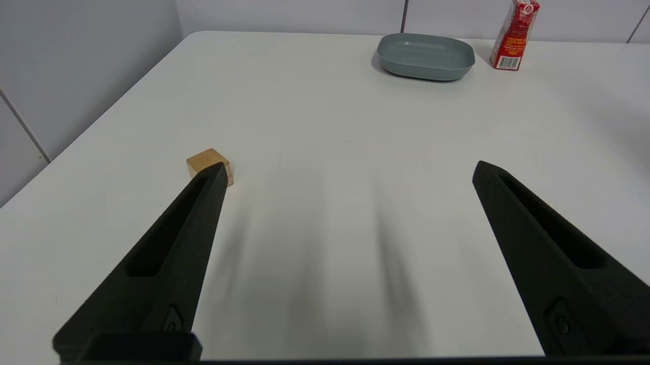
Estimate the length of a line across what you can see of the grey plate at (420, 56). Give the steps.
True size ≈ 14.1 cm
Edge pixels: (376, 50), (474, 63)
Size in pixels = √((474 − 376)² + (63 − 50)²) = 99 px
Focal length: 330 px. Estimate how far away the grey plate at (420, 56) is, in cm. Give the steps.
Distance from the camera = focal length × true size ÷ size in pixels = 330 × 14.1 ÷ 99 = 47.0 cm
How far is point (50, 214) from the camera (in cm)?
25.2
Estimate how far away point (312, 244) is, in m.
0.235
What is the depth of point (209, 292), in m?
0.206
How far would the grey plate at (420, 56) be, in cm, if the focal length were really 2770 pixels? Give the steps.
Distance from the camera = focal length × true size ÷ size in pixels = 2770 × 14.1 ÷ 99 = 394.5 cm
